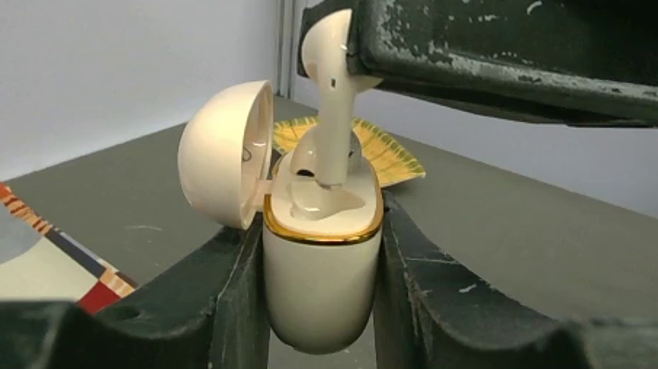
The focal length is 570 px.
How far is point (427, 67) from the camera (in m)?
0.095
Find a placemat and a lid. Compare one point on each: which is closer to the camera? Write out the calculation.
Placemat: pixel (28, 259), depth ≈ 52.8 cm
Lid: pixel (225, 147), depth ≈ 10.0 cm
Comparison: 10.0 < 52.8
Closer to the camera: lid
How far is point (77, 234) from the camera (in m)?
0.583
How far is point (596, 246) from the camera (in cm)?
63.3
